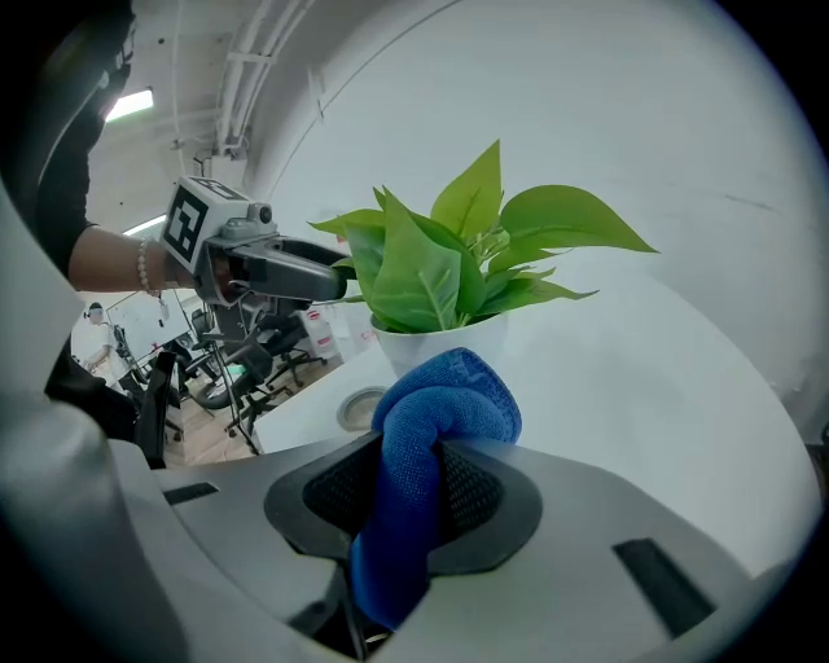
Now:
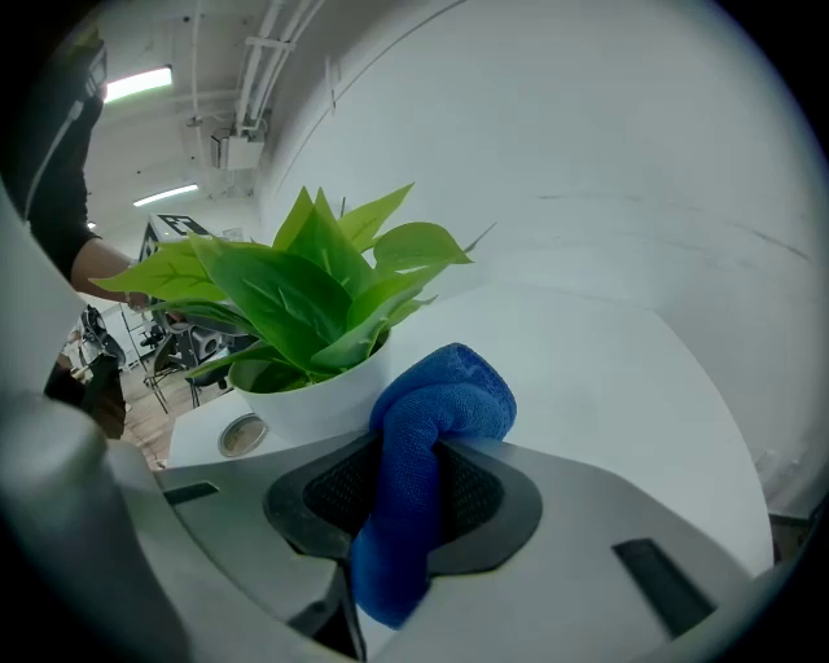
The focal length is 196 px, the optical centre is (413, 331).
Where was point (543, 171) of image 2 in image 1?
[539, 164]
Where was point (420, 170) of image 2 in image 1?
[422, 170]
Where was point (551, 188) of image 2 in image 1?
[548, 178]
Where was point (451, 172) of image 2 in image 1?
[453, 170]
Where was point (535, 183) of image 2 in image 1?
[533, 174]
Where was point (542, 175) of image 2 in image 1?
[538, 167]
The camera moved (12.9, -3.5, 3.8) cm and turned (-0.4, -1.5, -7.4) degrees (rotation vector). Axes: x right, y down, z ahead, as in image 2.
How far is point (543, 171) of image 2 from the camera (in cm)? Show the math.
In image 1: (539, 164)
Lens distortion: too large to triangulate
Depth by eye ≈ 44.8 cm
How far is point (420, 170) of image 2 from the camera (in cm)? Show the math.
In image 1: (422, 170)
Lens distortion: too large to triangulate
Depth by eye ≈ 73.7 cm
